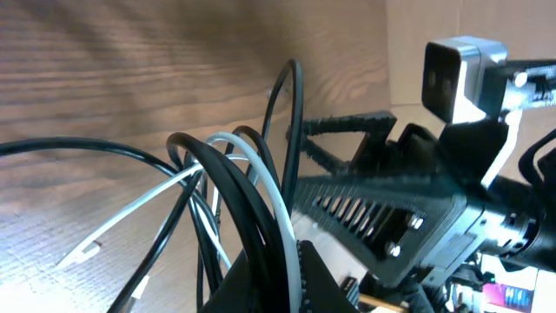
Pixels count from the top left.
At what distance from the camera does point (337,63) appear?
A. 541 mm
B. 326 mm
A

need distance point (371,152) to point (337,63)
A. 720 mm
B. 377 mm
B

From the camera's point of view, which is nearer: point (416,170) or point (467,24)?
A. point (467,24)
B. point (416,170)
B

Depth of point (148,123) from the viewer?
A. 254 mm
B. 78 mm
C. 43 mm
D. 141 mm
A

